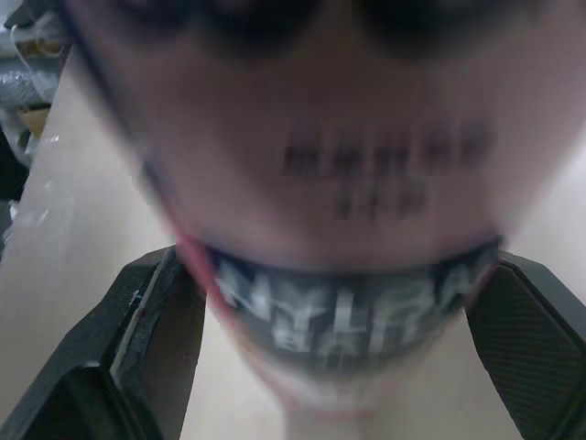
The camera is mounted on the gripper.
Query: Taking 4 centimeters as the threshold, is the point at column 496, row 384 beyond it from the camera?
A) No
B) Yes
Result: B)
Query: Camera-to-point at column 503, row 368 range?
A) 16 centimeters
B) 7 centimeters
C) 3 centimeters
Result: B)
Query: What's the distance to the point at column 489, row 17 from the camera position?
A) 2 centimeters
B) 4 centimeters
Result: B)
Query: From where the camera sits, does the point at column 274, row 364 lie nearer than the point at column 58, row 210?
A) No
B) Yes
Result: B)
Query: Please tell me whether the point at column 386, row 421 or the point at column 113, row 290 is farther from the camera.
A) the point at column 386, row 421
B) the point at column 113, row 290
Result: A)
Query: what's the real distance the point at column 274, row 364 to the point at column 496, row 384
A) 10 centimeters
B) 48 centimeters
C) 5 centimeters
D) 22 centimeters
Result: C)
